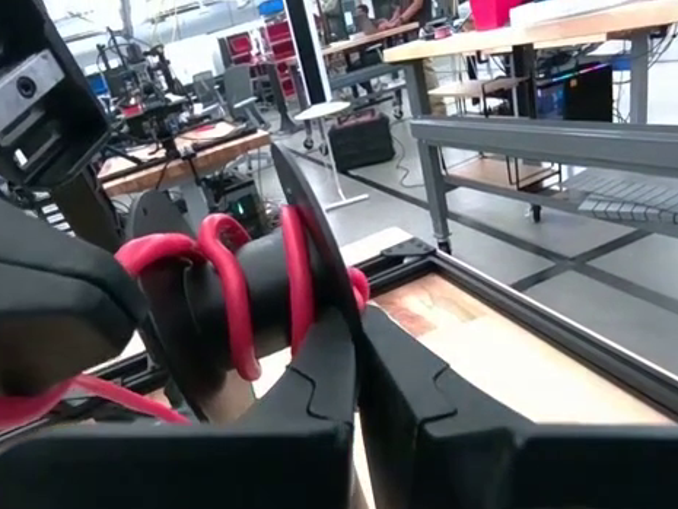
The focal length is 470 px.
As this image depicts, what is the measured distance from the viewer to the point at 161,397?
551mm

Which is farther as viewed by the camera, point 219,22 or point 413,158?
point 219,22

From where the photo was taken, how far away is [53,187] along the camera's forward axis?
156mm

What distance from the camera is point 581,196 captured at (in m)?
1.494

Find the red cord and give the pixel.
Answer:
(236, 298)

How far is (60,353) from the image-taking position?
2.65 inches

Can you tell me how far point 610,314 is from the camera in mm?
1676

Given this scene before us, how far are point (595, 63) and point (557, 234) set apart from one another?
1349mm

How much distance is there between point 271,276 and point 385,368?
0.146ft

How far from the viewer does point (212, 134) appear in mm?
2333

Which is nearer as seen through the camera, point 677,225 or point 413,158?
point 677,225

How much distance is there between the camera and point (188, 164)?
1941mm

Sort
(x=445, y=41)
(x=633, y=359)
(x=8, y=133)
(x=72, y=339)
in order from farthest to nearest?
(x=445, y=41), (x=633, y=359), (x=8, y=133), (x=72, y=339)

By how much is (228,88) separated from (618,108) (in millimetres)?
3614

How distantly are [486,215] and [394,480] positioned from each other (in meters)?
2.724

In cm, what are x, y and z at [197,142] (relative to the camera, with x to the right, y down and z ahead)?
(-63.3, -50.1, 205.9)

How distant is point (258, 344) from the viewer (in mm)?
114

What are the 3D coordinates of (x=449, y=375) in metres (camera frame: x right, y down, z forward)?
(0.017, 0.018, 0.073)
